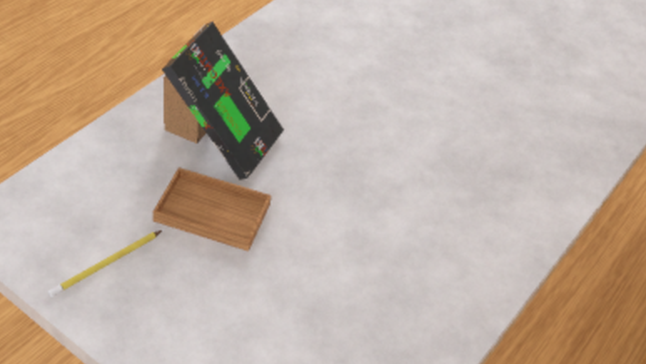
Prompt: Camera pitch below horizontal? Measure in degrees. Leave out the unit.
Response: 46

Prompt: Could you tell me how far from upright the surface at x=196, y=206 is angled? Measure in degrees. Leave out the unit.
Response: 90

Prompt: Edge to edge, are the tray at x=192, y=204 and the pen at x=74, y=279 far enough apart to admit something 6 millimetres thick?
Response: yes

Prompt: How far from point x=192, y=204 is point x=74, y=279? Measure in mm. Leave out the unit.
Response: 164

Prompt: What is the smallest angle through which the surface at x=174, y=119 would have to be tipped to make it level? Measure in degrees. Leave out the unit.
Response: 90

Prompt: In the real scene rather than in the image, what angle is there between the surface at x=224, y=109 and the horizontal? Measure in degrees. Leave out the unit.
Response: 49

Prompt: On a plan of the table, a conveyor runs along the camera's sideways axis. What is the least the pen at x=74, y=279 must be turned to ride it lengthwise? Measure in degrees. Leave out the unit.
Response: 43

